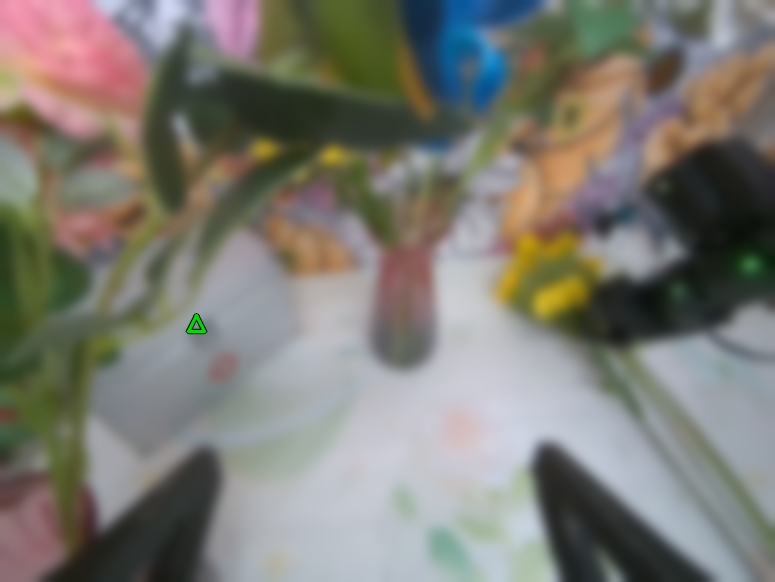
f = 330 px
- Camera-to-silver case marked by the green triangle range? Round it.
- 0.38 m.
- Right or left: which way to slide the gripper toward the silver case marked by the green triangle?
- Left.
